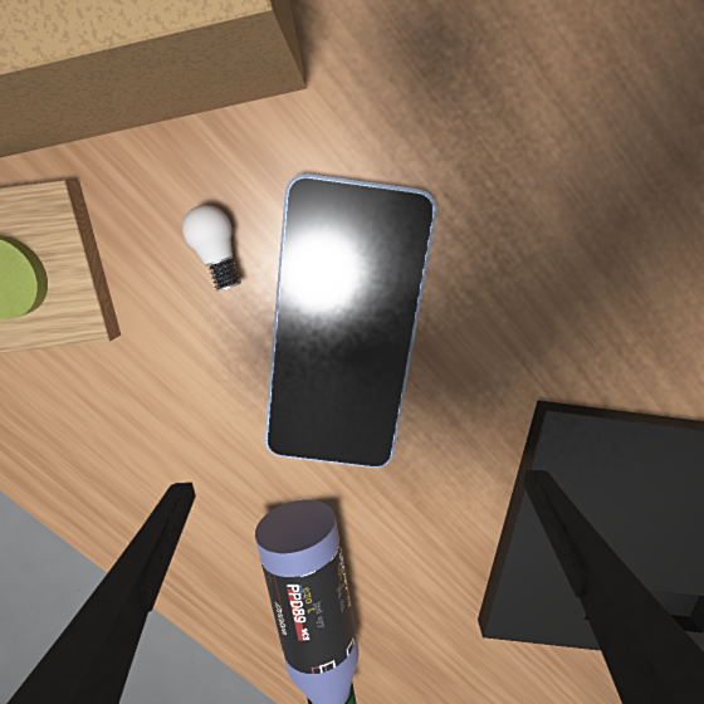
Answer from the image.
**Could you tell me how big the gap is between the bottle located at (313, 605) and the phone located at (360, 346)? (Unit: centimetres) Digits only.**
2.7

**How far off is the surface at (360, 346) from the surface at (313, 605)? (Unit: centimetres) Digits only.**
14.1

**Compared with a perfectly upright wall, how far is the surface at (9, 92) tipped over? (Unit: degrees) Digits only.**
0

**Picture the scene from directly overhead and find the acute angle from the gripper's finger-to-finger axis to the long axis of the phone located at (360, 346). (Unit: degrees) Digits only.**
80

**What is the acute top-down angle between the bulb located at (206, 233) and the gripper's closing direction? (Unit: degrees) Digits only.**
76

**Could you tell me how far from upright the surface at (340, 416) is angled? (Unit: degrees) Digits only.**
90

